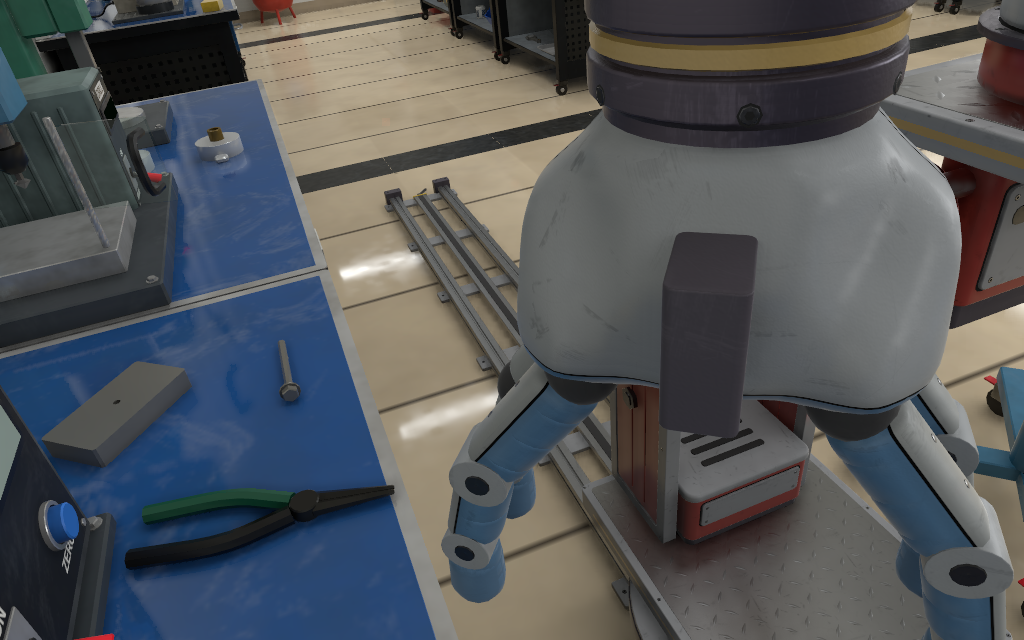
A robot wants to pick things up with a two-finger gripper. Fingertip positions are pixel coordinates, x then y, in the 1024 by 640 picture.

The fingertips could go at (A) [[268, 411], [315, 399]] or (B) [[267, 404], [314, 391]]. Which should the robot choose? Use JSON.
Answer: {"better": "B", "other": "slips"}

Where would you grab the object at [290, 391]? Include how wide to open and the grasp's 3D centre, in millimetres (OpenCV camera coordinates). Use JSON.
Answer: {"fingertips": [[257, 412], [324, 382]], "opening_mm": 62, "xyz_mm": [-197, 69, 624]}

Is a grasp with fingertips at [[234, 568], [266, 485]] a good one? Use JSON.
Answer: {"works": true}

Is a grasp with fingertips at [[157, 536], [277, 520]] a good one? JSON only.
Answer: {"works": false, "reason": "finger_hits_object"}

